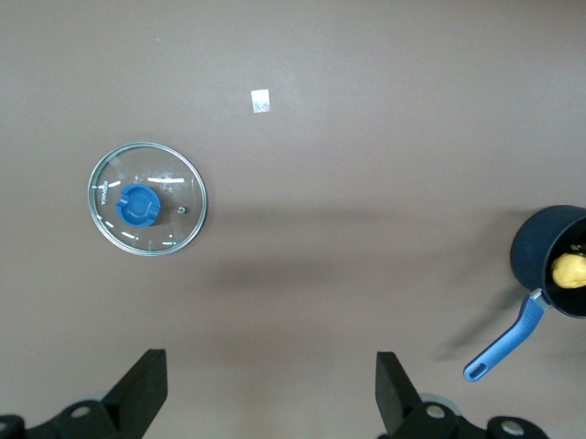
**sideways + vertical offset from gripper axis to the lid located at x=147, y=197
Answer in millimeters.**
Go 203 millimeters left and 70 millimeters up.

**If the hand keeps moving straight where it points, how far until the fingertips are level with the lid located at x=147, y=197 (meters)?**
Still 0.352 meters.

